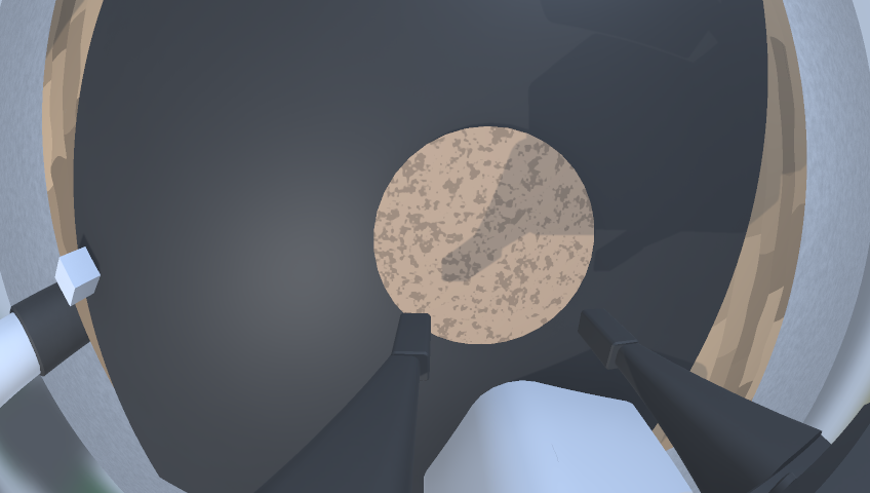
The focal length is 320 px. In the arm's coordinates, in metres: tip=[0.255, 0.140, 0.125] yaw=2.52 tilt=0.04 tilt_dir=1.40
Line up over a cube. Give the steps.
Cube: at (79, 275)
Going straight down, the gripper lands at: (493, 291)
Offset right in the image ≈ -0.242 m
Offset up in the image ≈ 0.003 m
Image right, in the arm's axes = (cos(yaw), sin(yaw)) = (cos(2.52), sin(2.52)) = (-0.813, 0.582)
Image up, in the arm's axes = (-sin(yaw), cos(yaw)) = (-0.582, -0.813)
Move = offset right * image right + offset up * image up = -0.242 * (-0.813, 0.582) + 0.003 * (-0.582, -0.813) = (0.195, -0.143) m
Target = tip + move = (0.255, 0.140) + (0.195, -0.143) = (0.450, -0.003) m
Distance to move = sqrt(0.195^2 + (-0.143)^2) = 0.242 m
Lined up already (within 0.02 m)? 0.242 >= 0.02, so no
